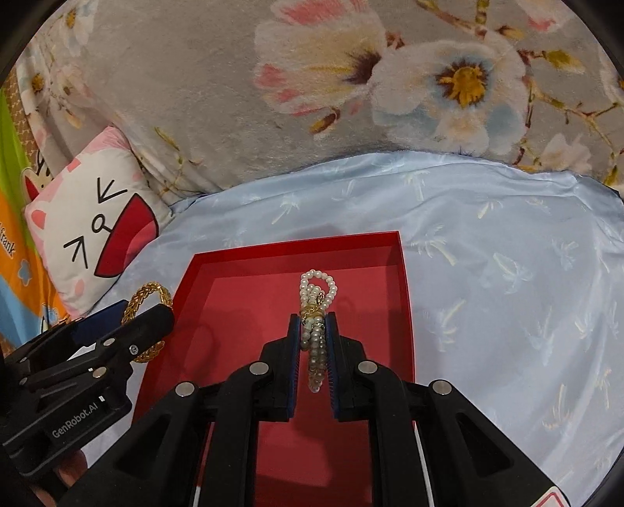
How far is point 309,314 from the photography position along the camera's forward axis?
0.12 metres

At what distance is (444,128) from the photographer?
25.5cm

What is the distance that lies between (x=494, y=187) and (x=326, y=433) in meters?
0.34

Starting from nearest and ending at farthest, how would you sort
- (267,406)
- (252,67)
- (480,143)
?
(267,406) < (252,67) < (480,143)

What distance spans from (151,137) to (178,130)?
0.08 metres

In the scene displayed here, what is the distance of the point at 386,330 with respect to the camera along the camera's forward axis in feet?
0.68

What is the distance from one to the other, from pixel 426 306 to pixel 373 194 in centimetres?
14.8

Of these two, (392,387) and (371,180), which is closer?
(392,387)

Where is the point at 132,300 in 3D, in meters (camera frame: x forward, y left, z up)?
(0.143, 0.137, -0.029)

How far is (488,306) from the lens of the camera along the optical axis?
18.2 centimetres

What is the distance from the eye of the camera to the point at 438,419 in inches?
1.93

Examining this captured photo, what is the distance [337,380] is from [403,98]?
31.1cm

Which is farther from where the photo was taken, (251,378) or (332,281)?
(332,281)

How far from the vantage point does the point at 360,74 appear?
0.722 feet

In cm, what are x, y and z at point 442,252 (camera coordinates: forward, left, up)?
(22.9, -13.6, 1.0)

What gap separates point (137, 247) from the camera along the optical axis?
40.2 cm

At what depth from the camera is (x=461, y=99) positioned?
20.5 cm

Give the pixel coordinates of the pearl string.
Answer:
(317, 312)
